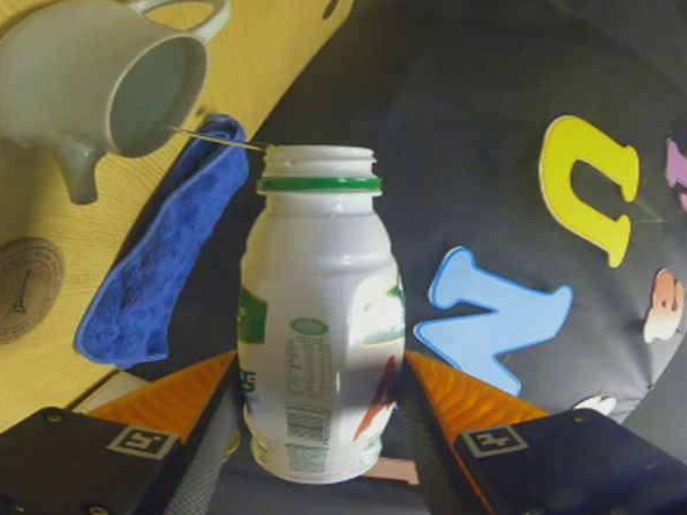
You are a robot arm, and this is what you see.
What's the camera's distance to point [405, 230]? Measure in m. 0.609 m.
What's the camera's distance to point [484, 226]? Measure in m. 0.602 m.
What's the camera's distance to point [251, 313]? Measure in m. 0.112 m.
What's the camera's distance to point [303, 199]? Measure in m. 0.106 m.
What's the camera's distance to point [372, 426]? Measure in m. 0.126 m.
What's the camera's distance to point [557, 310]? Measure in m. 0.565 m.
